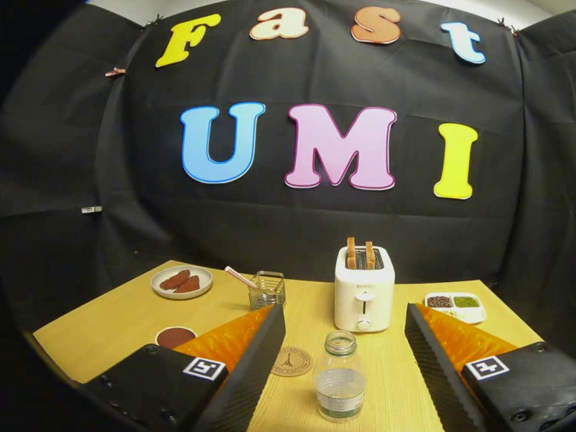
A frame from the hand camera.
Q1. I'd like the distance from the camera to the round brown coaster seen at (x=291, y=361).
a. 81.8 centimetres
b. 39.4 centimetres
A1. b. 39.4 centimetres

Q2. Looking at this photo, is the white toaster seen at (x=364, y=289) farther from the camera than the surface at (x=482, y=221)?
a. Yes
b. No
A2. b. No

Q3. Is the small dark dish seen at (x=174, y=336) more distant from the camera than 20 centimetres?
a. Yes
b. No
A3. a. Yes

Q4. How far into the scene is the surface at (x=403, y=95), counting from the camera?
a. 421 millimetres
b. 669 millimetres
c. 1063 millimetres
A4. b. 669 millimetres

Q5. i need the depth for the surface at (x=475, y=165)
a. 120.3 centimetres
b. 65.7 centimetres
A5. b. 65.7 centimetres

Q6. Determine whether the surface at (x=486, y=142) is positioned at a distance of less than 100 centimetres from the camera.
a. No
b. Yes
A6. b. Yes

